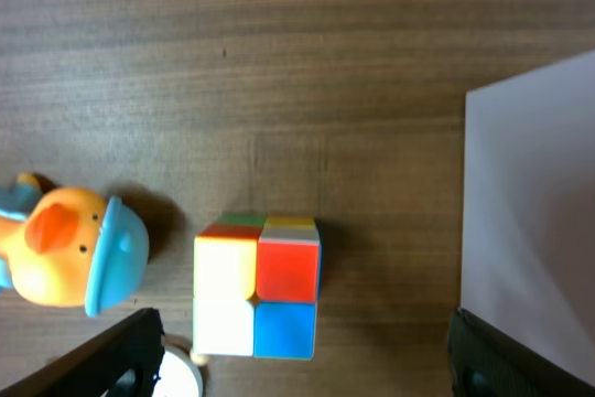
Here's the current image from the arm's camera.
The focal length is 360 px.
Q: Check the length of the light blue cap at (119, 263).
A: close to 4.4 cm
